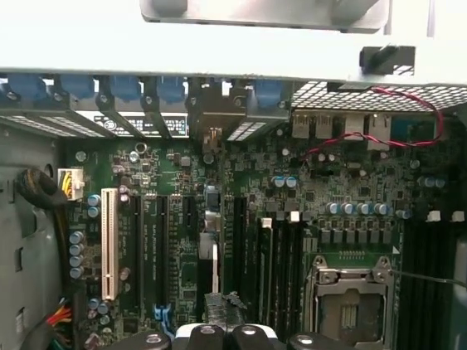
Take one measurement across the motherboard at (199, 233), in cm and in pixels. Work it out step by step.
Actual span ≈ 27.4 cm
Opposite edges: (70, 230), (403, 239)
Span in pixels = sqrt((403 - 70)^2 + (239 - 230)^2) = 333 px
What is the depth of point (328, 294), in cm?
26.7
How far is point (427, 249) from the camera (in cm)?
27.3
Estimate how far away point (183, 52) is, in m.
0.11
